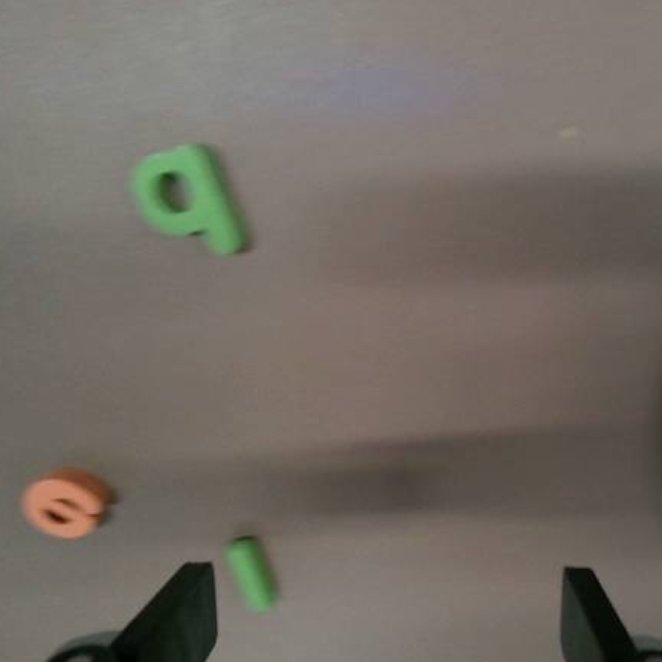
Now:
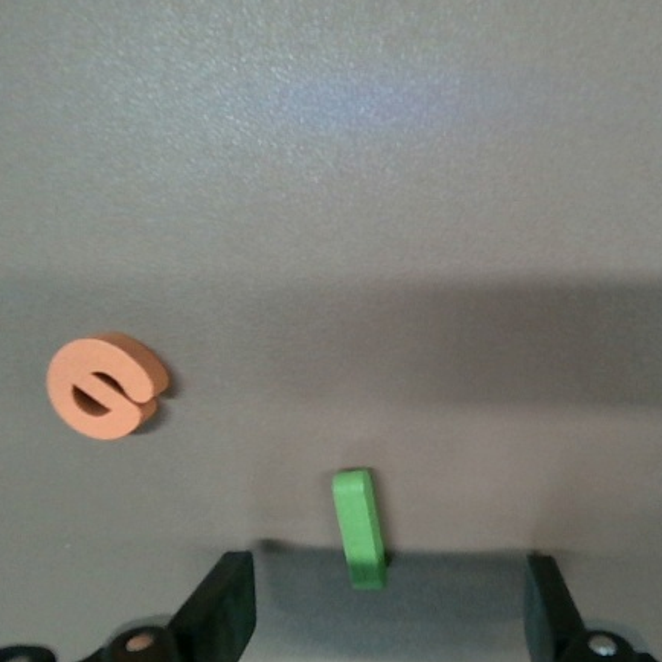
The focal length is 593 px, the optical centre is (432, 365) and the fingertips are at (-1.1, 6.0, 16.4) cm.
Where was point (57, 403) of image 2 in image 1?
[31, 521]
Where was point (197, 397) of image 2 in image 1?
[133, 501]
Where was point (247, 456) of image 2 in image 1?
[173, 534]
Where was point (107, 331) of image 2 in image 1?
[62, 468]
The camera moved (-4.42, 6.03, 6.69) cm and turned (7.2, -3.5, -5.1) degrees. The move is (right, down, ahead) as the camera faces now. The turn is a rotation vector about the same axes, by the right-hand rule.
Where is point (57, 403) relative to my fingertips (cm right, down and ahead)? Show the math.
Match in image 1: (31, 521)
Lens distortion: small
Without the rotation = (31, 521) rotated by (-7.2, 3.5, 5.1) degrees = (53, 560)
Shift in y = 560 - 403 = 157 px
Pixels from centre = 560 - 365 = 195 px
Depth = (focal length * move down - pixels from centre * move ahead) / shift = (593 * 6.03 - 195 * 6.69) / 157 = (3575.79 - 1304.55) / 157 = 2271.24 / 157 = 14.5 cm
Right of the camera = (x - centre x) * depth / focal length = (57 - 432) * 14.5 / 593 = -9.2 cm
Down from the camera = (y - centre y) * depth / focal length = (403 - 365) * 14.5 / 593 = 0.9 cm
Offset = (right, down, depth) - fingertips = (-9.2, 0.9, 14.5) - (-1.1, 6.0, 16.4) = (-8.1, -5.1, -1.9) cm
Would the fingertips close on that exact spot? no
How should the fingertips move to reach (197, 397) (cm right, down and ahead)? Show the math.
Match in image 1: (133, 501)
Lens distortion: small
Without the rotation = (133, 501) rotated by (-7.2, 3.5, 5.1) degrees = (154, 551)
Shift in y = 551 - 397 = 154 px
Pixels from centre = 551 - 365 = 186 px
Depth = (focal length * move down - pixels from centre * move ahead) / shift = (593 * 6.03 - 186 * 6.69) / 154 = (3575.79 - 1244.34) / 154 = 2331.45 / 154 = 15.1 cm
Right of the camera = (x - centre x) * depth / focal length = (197 - 432) * 15.1 / 593 = -6.0 cm
Down from the camera = (y - centre y) * depth / focal length = (397 - 365) * 15.1 / 593 = 0.8 cm
Offset = (right, down, depth) - fingertips = (-6.0, 0.8, 15.1) - (-1.1, 6.0, 16.4) = (-4.9, -5.2, -1.3) cm
Would the fingertips close on that exact spot? no
